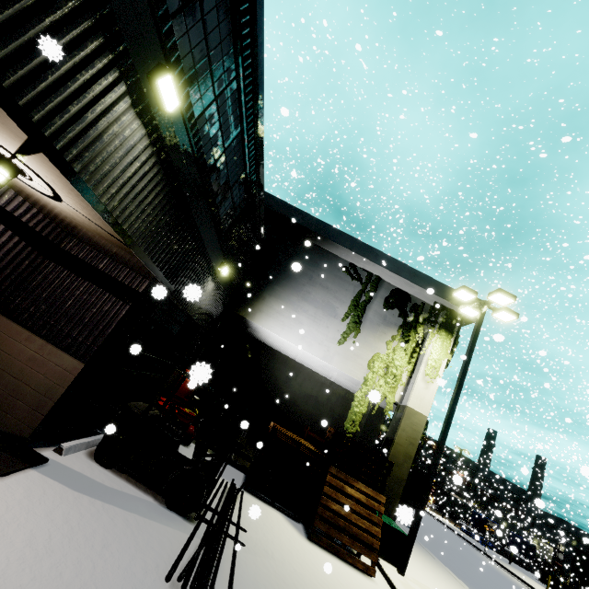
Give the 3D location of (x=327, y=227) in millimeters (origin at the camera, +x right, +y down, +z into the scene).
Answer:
(1556, -3177, 14023)

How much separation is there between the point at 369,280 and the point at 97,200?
12.6 metres

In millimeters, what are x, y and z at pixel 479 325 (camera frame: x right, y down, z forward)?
(7310, 1215, 11609)

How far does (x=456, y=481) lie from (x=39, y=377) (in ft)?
22.7

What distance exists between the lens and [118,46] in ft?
10.3

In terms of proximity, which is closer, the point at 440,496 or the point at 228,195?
the point at 228,195

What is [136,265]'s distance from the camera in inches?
202

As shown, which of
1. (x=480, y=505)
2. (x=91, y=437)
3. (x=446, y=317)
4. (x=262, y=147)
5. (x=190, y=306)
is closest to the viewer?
(x=91, y=437)

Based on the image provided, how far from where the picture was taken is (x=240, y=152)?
7.12 meters

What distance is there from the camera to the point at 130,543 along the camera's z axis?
4199mm

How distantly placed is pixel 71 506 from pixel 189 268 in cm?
487

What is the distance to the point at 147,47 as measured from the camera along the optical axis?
3.45m

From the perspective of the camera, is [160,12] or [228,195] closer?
[160,12]

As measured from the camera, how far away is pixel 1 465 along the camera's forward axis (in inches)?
165

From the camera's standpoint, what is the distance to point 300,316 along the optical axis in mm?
13547

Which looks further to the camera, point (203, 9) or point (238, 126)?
point (238, 126)

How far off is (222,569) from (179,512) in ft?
4.45

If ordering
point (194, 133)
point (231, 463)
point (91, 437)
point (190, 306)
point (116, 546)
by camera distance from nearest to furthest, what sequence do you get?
point (116, 546), point (194, 133), point (91, 437), point (190, 306), point (231, 463)

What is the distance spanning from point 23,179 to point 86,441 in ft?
16.7

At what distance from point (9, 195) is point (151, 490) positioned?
590 cm

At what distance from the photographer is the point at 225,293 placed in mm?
11219

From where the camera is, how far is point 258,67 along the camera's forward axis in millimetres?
5516

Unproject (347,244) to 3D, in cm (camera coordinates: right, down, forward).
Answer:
(249, -236, 1384)
